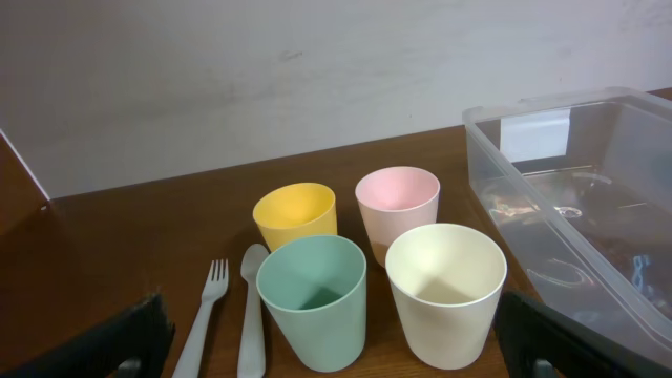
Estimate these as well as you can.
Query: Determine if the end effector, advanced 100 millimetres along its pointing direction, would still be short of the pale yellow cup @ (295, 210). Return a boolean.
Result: True
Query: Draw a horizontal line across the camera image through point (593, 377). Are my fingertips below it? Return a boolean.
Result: False.
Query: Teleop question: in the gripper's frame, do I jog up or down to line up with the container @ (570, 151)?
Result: Go down.
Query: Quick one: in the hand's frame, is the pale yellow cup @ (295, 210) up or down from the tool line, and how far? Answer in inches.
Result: It's 4.0 inches down in the gripper's frame.
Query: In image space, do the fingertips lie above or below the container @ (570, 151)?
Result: In the picture, the fingertips are below the container @ (570, 151).
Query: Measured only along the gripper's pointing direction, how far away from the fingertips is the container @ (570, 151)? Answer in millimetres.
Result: Estimated 328 millimetres.
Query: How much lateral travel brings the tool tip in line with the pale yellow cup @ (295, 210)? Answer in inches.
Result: Estimate: 1.7 inches to the left.
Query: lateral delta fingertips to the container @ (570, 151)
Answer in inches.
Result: It comes to 11.4 inches to the right.
